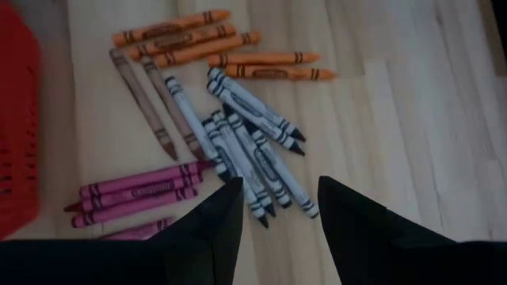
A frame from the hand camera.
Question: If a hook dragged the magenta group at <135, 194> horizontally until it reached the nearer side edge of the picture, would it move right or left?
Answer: left

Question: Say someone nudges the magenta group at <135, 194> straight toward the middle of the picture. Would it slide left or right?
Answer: right

